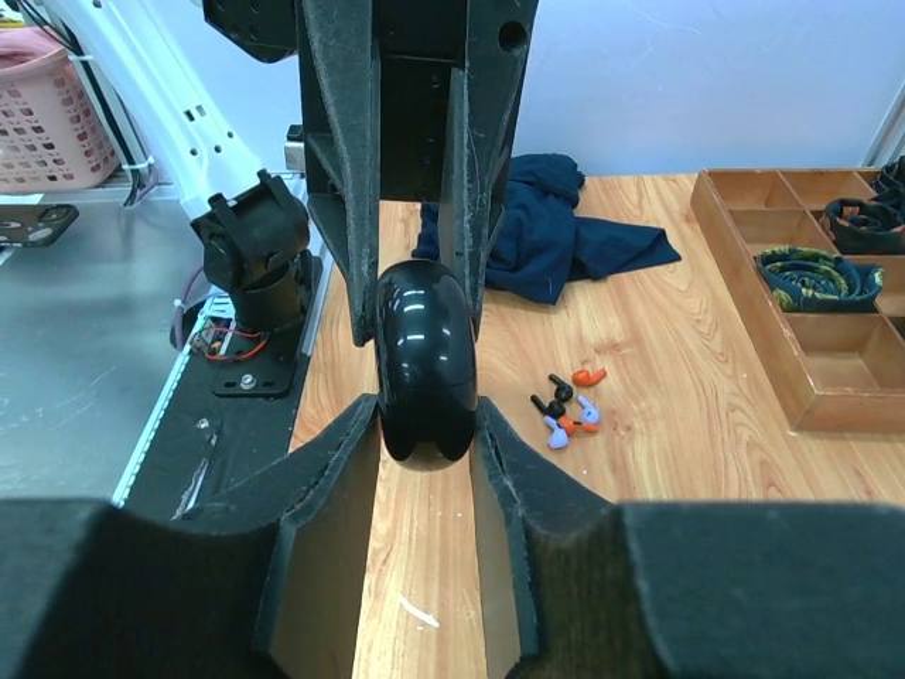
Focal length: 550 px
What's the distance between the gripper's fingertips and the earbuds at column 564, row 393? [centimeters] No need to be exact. 34 cm.
